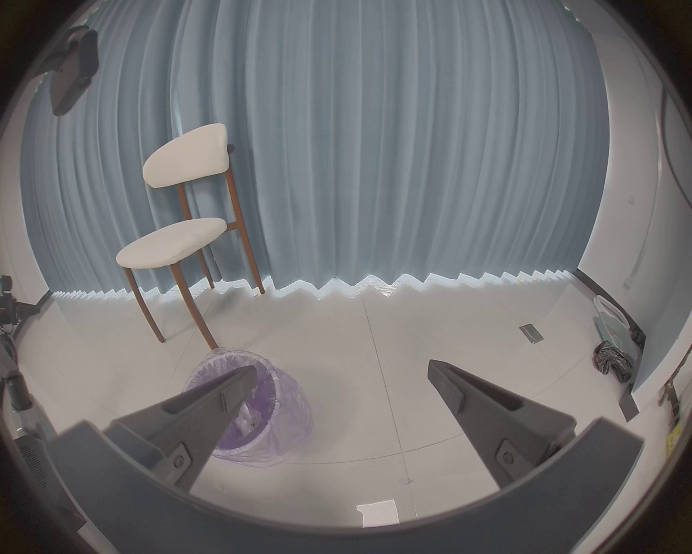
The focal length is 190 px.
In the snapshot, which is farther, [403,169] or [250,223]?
[250,223]

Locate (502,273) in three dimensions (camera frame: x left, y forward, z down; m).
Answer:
(-1.106, 1.073, -0.025)

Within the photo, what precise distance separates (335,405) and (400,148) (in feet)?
3.082

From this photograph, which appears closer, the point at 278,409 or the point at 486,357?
the point at 278,409

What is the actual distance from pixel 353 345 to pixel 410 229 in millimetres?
588

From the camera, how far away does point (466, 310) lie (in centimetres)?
83.8

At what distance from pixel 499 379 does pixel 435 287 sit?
1.914ft

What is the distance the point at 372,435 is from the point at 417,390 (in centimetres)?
20.7

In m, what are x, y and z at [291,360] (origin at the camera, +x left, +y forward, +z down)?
(0.198, 0.629, 0.299)

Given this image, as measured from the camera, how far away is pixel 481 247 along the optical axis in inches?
36.79

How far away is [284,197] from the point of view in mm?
753

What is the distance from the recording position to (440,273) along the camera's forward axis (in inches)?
40.74

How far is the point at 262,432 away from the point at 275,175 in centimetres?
81.7

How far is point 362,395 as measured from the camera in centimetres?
52.7

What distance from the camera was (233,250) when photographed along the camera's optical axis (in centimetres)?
88.9

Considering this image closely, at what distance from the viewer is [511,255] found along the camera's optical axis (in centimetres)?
97.7

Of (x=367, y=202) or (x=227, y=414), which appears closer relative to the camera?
(x=227, y=414)

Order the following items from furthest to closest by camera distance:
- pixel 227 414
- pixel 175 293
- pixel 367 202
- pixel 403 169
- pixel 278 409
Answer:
pixel 175 293 > pixel 367 202 > pixel 403 169 > pixel 278 409 > pixel 227 414

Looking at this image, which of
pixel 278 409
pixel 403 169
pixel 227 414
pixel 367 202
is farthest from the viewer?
pixel 367 202

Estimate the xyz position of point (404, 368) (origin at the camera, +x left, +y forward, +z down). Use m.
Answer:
(-0.208, 0.604, 0.321)

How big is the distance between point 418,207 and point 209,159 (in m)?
0.895

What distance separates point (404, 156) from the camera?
2.104ft

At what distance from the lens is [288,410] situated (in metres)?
0.302
